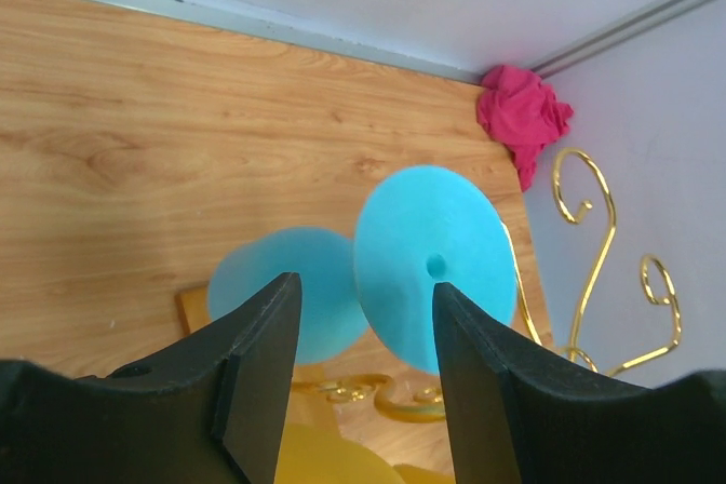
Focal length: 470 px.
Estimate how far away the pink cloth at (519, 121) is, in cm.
83.3
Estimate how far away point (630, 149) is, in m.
0.762
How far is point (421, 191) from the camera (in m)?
0.169
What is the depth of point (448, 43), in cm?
71.5
